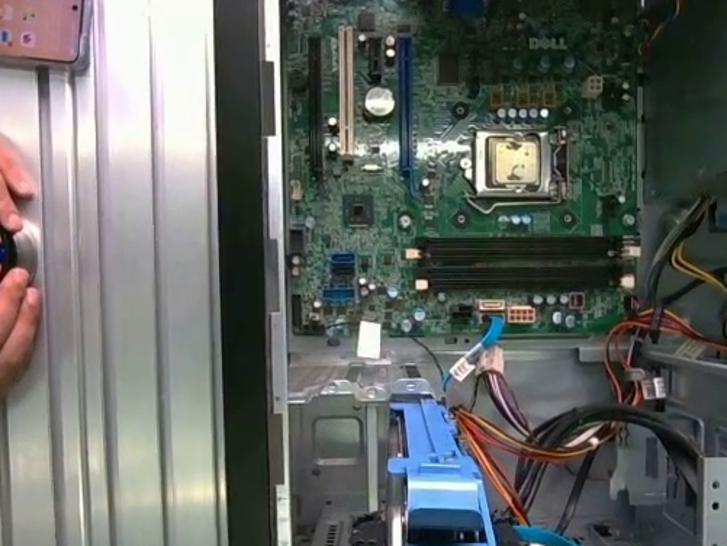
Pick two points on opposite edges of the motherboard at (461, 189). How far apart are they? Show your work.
Actual size ~ 22.2 cm
Edges: (461, 6), (461, 333)
Size in pixels = 333 - 6 = 327 px
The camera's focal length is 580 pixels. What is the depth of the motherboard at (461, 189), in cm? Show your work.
Depth = focal length * actual size / size in pixels = 580 * 22.2 / 327 = 39.4 cm
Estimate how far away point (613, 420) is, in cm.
35.1
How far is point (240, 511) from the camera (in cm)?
24.8
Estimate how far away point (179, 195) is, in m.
0.41
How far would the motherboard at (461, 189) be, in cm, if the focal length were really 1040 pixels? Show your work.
Depth = focal length * actual size / size in pixels = 1040 * 22.2 / 327 = 70.6 cm
